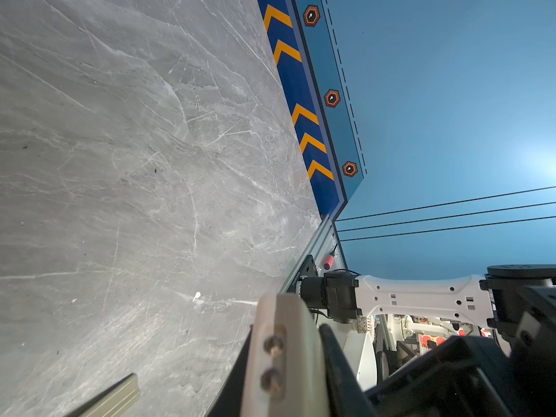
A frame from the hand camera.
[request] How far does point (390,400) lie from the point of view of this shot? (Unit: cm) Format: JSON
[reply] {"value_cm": 9.7}
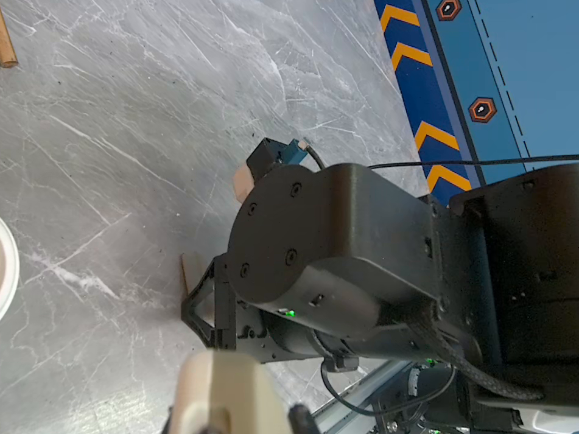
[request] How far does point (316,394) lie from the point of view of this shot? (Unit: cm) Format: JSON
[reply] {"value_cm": 43.6}
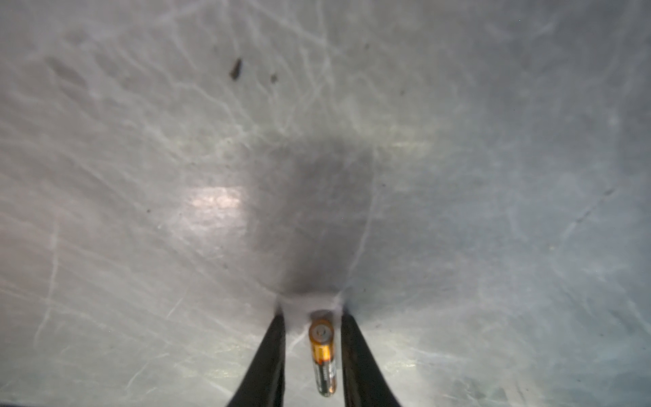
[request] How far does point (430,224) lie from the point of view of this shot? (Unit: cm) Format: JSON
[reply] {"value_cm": 7.4}
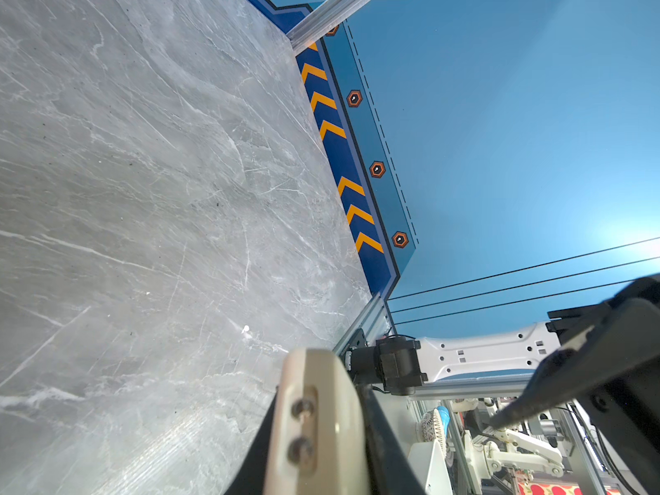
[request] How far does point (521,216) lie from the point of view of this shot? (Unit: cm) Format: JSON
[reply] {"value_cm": 67.5}
